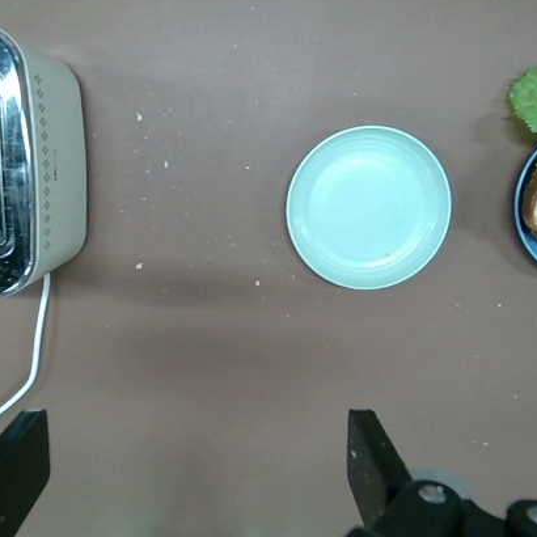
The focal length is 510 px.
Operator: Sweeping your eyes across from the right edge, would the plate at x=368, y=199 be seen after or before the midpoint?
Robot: before
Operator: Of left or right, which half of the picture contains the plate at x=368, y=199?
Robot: right
